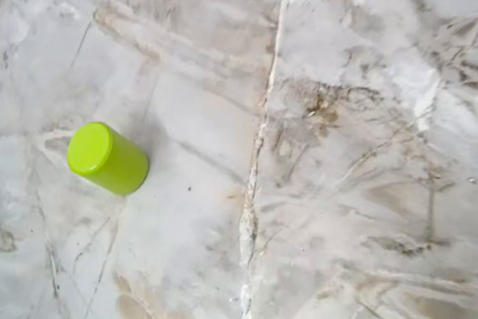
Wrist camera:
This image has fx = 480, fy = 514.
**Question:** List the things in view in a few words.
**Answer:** Green cylinder, marbled surface

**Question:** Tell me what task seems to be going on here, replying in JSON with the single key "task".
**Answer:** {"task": "possibly approaching or picking up a bright green cylinder from a marbled surface"}

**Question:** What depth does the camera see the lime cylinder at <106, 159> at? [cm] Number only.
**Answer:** 26.4

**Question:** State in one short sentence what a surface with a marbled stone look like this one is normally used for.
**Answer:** It is normally used as flooring or a countertop.

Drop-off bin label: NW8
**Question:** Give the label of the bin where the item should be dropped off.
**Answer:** NW8

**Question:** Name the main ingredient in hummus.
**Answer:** Chickpeas

